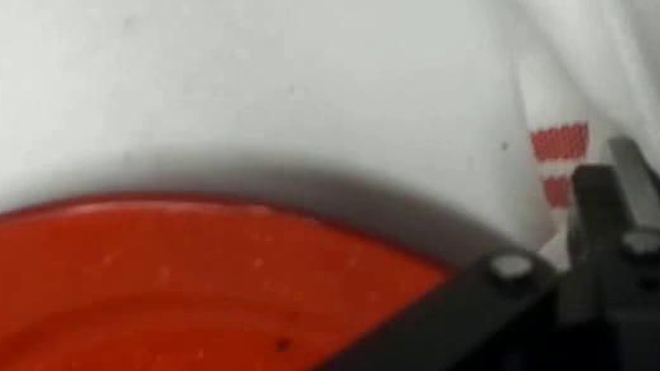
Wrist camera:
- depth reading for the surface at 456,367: 10 cm
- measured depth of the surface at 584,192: 15 cm
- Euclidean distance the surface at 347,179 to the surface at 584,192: 10 cm
